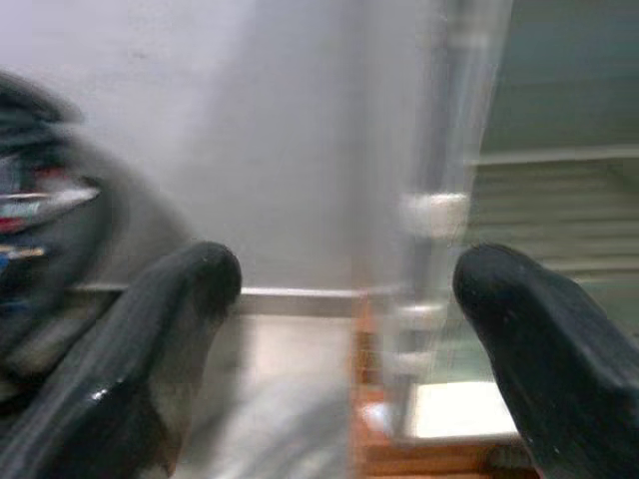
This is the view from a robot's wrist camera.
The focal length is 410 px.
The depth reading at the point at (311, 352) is 95.9 cm.
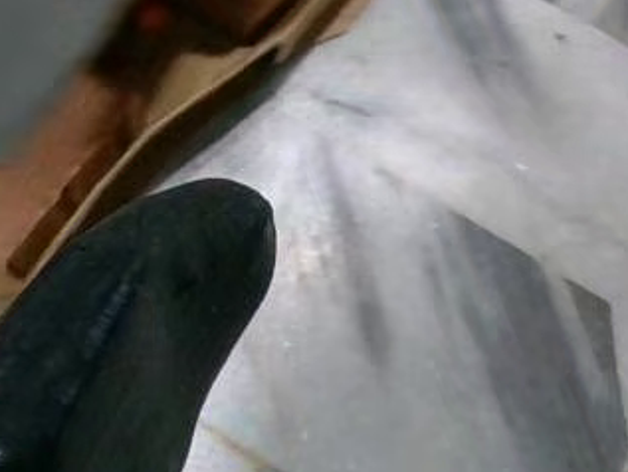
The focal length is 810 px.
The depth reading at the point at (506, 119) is 88.1 cm.
